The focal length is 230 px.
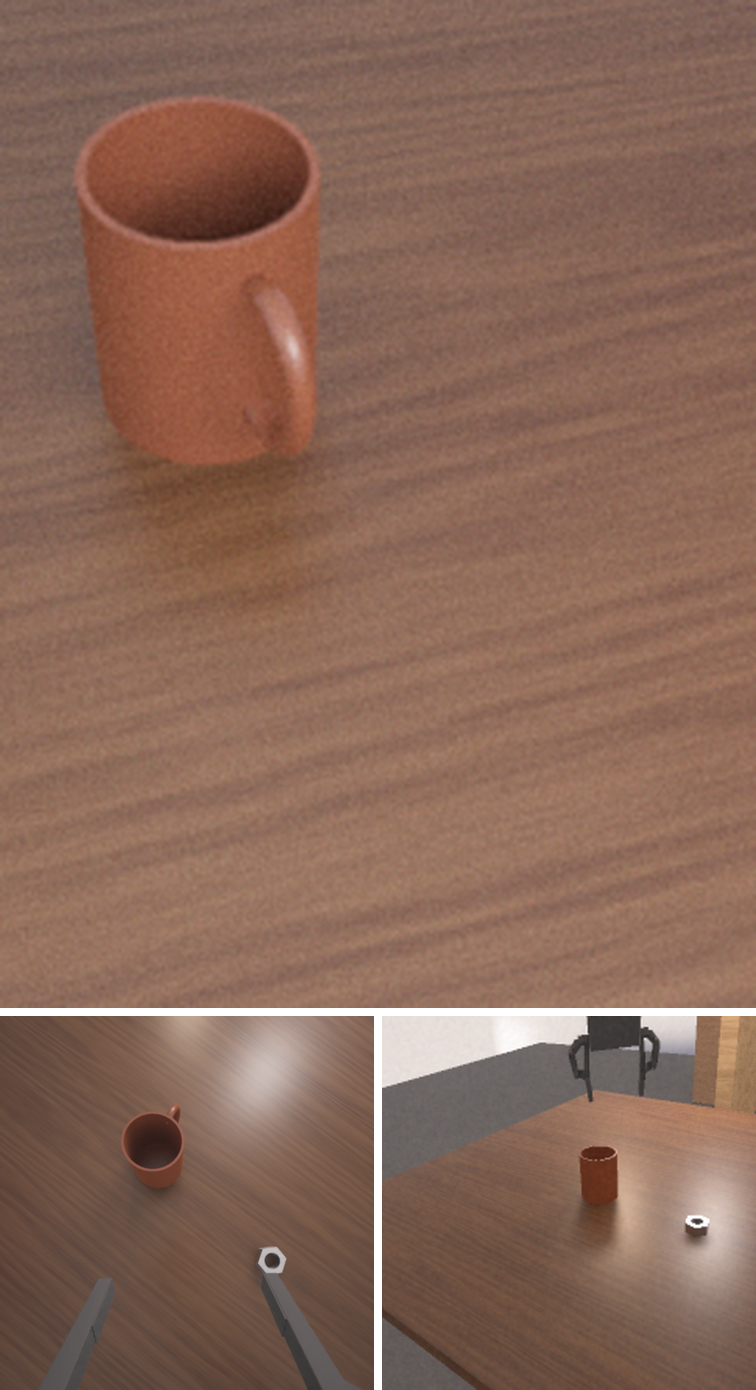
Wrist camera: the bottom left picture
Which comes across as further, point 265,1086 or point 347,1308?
point 265,1086

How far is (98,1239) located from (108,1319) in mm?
120

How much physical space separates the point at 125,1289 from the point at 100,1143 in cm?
23.7

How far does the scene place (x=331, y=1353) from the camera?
35.8cm

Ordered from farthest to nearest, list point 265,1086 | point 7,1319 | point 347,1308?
1. point 265,1086
2. point 347,1308
3. point 7,1319

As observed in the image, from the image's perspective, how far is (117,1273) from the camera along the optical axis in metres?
0.359

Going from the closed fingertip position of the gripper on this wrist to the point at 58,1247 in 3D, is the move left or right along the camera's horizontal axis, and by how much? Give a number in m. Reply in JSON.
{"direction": "left", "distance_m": 0.200}

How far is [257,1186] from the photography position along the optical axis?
39.0cm

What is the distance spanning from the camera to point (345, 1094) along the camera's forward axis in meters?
0.422

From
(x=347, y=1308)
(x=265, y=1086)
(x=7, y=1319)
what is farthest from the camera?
(x=265, y=1086)

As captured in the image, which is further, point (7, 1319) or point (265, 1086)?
point (265, 1086)

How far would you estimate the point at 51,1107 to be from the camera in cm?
39.2

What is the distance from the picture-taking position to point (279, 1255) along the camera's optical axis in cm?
35.5

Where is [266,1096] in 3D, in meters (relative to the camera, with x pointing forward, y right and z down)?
(0.414, 0.142, -0.189)

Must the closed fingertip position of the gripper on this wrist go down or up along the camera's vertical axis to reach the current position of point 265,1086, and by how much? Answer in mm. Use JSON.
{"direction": "up", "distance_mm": 249}

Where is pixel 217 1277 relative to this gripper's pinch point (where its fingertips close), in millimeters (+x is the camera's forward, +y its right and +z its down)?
(249, 48, 78)

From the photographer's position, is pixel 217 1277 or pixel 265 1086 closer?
pixel 217 1277

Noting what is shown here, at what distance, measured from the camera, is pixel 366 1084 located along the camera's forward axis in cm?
42.7

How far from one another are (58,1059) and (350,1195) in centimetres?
55.5

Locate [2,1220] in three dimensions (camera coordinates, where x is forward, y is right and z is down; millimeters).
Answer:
(363, -287, 27)

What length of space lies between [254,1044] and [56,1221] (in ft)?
1.518

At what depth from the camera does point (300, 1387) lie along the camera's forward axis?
13.74 inches

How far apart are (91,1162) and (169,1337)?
11.78 inches

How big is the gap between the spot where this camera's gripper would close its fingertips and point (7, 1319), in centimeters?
37.2

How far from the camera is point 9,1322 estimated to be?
13.49 inches

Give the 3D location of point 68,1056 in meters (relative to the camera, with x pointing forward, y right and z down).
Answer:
(0.406, -0.208, -0.256)

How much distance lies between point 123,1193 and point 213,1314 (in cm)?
23.8
